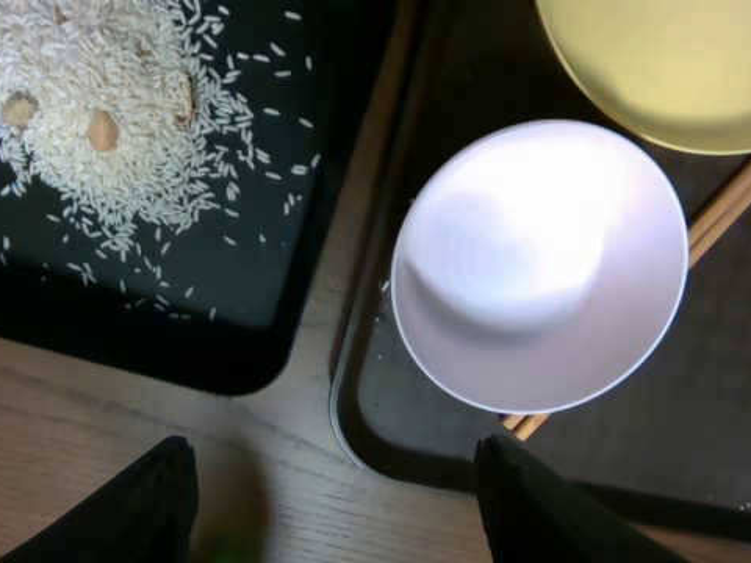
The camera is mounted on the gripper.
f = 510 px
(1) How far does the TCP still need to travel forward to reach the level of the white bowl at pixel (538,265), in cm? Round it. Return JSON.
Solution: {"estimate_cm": 15}
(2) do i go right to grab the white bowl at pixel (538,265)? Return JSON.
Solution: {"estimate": true}
